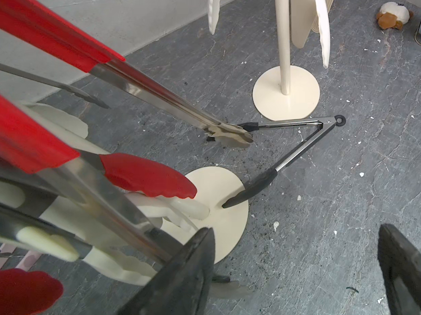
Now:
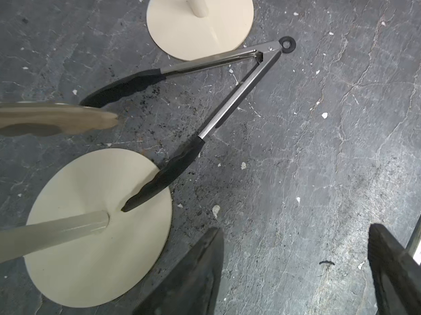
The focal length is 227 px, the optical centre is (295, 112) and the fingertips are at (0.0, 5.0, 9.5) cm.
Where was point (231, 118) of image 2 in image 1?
[295, 163]
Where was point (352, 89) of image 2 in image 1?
[384, 159]
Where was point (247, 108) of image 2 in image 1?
[306, 158]
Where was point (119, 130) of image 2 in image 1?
[224, 157]
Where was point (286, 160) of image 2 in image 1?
[330, 200]
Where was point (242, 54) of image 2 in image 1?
[308, 122]
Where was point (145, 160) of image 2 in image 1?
[236, 179]
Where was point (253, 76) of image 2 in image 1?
[314, 138]
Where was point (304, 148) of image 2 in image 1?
[344, 195]
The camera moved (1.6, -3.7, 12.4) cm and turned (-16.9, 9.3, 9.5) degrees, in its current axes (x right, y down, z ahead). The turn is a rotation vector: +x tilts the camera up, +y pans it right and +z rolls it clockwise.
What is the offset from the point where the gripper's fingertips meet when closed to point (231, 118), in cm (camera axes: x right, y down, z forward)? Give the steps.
Same point in image 1: (295, 163)
Lens distortion: small
Without the rotation = (295, 163) rotated by (16.9, -9.3, -9.5) degrees = (261, 98)
Shift in x = 261 - 231 = 30 px
Pixels from centre = 261 - 295 = -34 px
Depth = (focal length · move right - pixels from centre · move ahead) / shift = (227 · 1.6 - (-34) · 12.4) / 30 = (363.2 - (-421.6)) / 30 = 784.8 / 30 = 26.2 cm
Right of the camera = (x - centre x) · depth / focal length = (231 - 295) · 26.2 / 227 = -7.4 cm
Down from the camera = (y - centre y) · depth / focal length = (118 - 112) · 26.2 / 227 = 0.7 cm
From the fingertips = (right, down, depth) - fingertips = (-7.4, 0.7, 26.2) - (0.0, 5.0, 9.5) = (-7.4, -4.3, 16.7) cm
Between the fingers? no
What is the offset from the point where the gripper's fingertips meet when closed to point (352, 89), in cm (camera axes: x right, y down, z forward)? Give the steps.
Same point in image 1: (384, 159)
Lens distortion: small, but non-square pixels can throw off triangulation
Depth ≈ 29.3 cm
Right of the camera ≈ 7.3 cm
Down from the camera ≈ -2.8 cm
From the fingertips = (right, down, depth) - fingertips = (7.3, -2.8, 29.3) - (0.0, 5.0, 9.5) = (7.3, -7.8, 19.8) cm
Between the fingers? no
